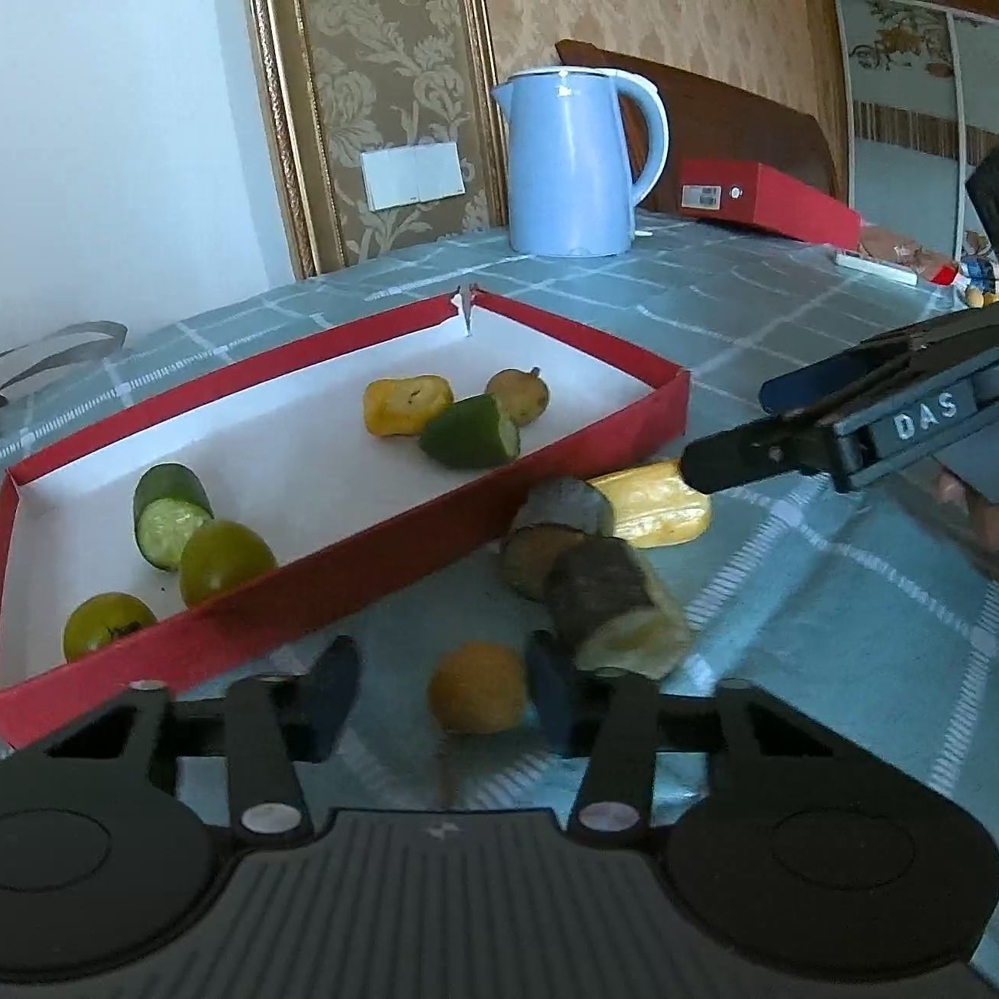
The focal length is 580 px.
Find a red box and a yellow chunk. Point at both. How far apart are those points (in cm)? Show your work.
Red box: at (744, 192), depth ≈ 65.2 cm
Yellow chunk: at (658, 511), depth ≈ 19.5 cm
Difference in the image plane ≈ 58.2 cm
Depth difference = 65.2 − 19.5 = 45.7 cm
Straight-line distance = √(difference in the image plane² + depth difference²) = √(58.2² + 45.7²) = 74.0 cm
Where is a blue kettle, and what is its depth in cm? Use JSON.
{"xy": [572, 199], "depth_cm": 56.8}
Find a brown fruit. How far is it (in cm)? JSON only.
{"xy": [475, 691], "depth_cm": 14.2}
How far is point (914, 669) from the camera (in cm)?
13.6
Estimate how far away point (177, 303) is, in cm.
69.9
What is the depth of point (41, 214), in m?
0.52
